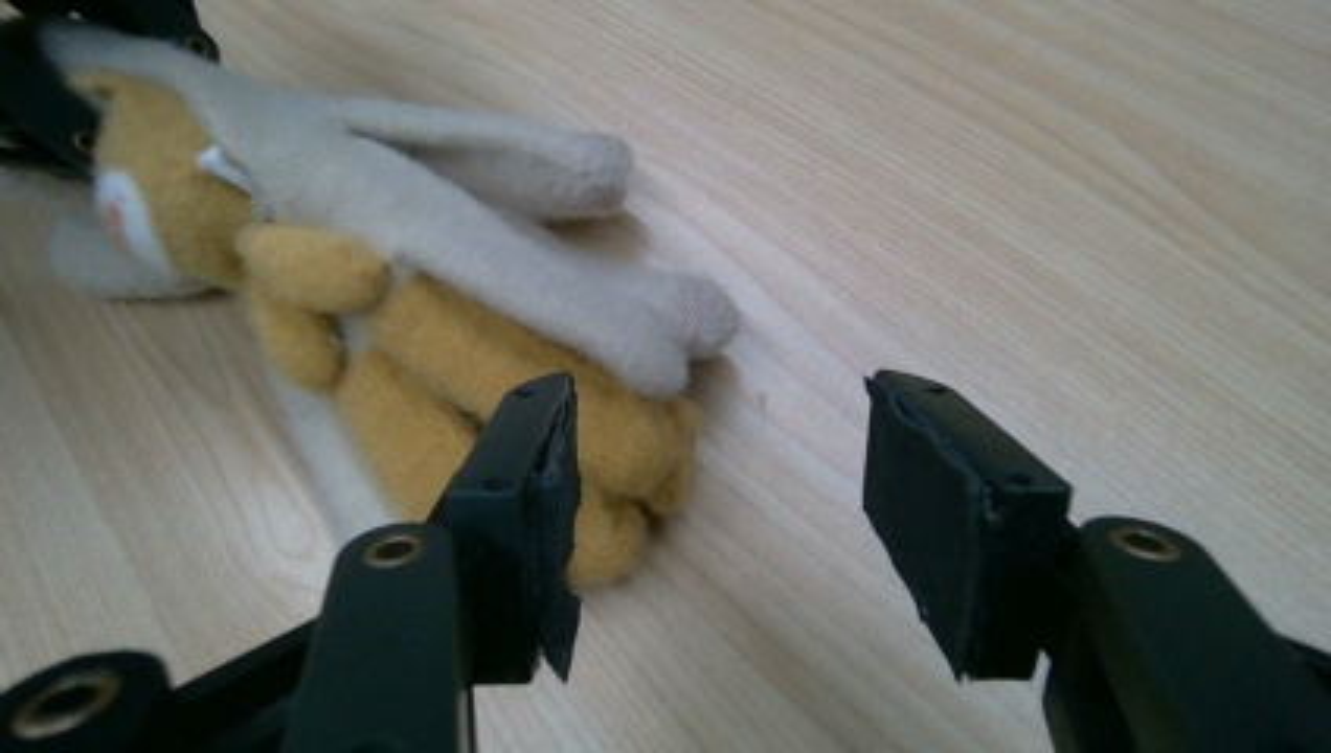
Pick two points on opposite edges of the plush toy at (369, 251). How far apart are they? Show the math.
True size ≈ 9.2 cm
Opposite edges: (313, 470), (407, 106)
Size in the image = √((407 − 313)² + (470 − 106)²) = 376 px
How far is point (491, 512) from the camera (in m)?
0.069
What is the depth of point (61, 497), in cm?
17.4
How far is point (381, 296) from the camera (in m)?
0.149
